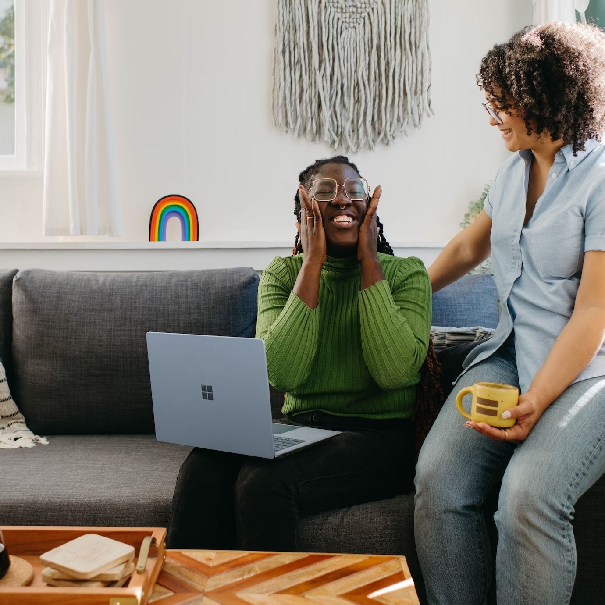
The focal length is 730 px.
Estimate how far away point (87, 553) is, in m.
0.936
